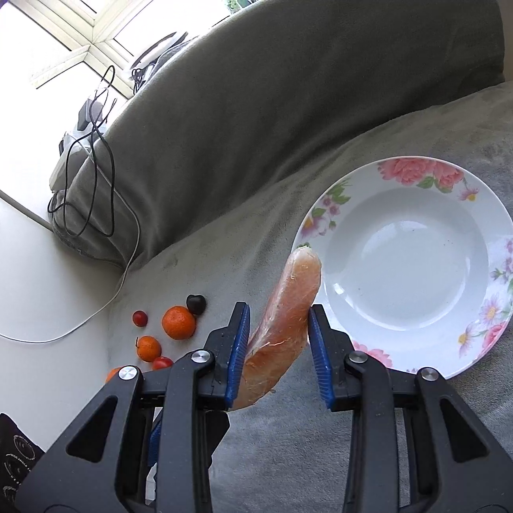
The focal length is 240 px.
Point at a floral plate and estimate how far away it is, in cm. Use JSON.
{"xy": [415, 244], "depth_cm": 17.4}
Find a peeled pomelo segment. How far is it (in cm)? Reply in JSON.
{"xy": [279, 339], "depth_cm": 10.9}
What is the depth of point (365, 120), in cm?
25.7
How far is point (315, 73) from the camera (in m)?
0.212
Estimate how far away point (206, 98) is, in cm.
22.3
